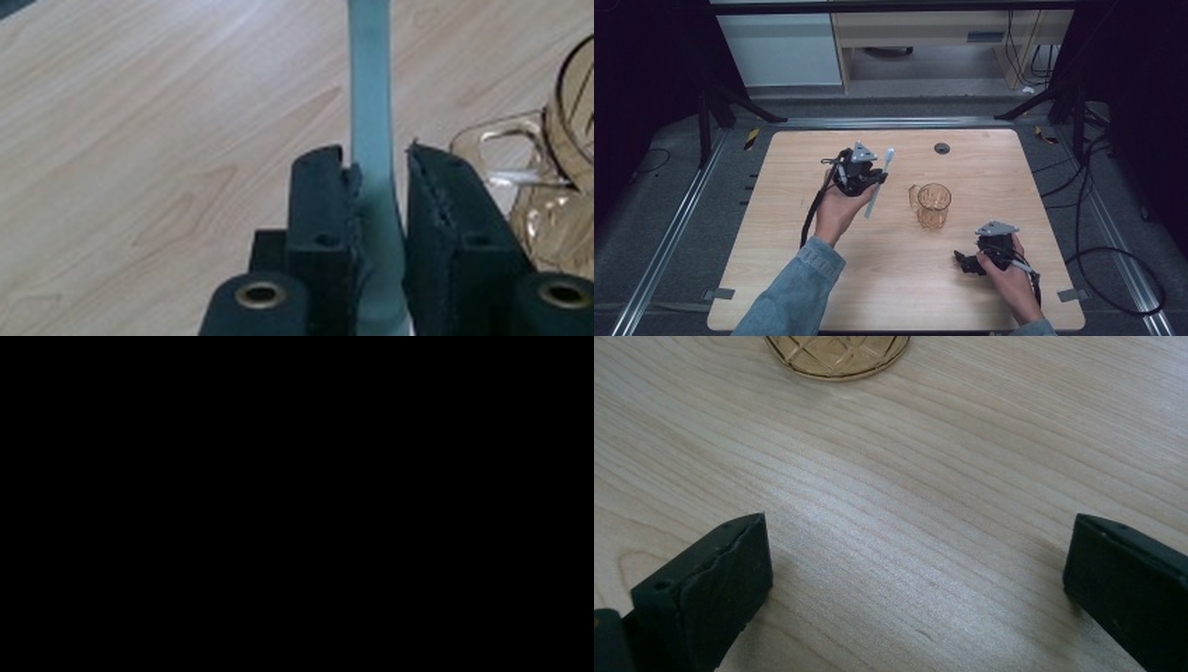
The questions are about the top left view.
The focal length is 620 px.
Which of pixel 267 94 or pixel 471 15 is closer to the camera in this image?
pixel 267 94

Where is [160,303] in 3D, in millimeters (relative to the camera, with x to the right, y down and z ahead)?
(-60, 59, 270)

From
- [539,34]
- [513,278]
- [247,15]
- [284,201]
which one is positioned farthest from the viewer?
[247,15]

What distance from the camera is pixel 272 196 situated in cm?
29.6

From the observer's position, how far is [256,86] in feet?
1.10

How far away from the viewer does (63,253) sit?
0.29 metres

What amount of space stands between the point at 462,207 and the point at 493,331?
0.056 ft

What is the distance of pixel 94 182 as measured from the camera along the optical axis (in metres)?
0.31

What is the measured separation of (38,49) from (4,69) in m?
0.02

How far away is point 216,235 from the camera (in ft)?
0.94

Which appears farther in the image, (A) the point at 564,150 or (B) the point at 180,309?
(B) the point at 180,309

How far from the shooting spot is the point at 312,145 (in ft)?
1.02

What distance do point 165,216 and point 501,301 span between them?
0.769 ft

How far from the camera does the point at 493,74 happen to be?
1.083ft

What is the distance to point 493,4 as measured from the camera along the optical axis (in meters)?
0.36

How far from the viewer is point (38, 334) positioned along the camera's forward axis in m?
0.27

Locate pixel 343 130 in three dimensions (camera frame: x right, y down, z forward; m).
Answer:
(0.024, -0.019, 0.315)

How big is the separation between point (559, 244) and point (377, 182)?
140mm

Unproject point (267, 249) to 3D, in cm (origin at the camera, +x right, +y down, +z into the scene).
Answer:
(-0.4, 1.1, 8.6)

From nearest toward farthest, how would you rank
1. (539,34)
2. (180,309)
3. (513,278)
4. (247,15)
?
(513,278)
(180,309)
(539,34)
(247,15)

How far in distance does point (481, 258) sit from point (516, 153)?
145mm

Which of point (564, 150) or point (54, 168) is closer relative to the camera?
point (564, 150)

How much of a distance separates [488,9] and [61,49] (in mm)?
252
